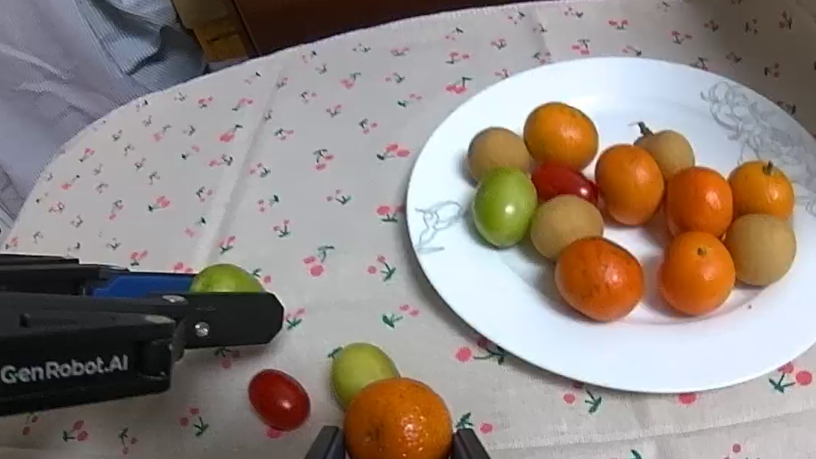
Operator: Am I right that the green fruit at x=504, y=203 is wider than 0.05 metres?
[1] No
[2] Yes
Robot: [1] No
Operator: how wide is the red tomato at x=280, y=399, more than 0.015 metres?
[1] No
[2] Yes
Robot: [2] Yes
